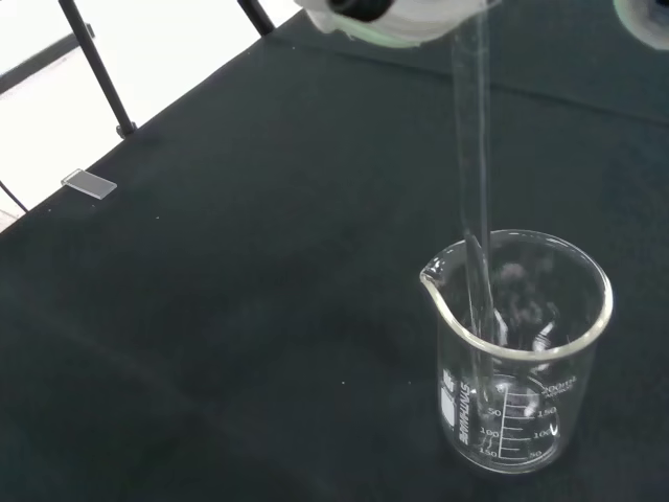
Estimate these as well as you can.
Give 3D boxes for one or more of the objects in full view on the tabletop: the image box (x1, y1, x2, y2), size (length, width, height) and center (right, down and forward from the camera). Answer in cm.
- clear glass beaker: [420, 230, 614, 474], [6.6, 6.5, 9.8], [7.7, 4.9, 28.4] cm

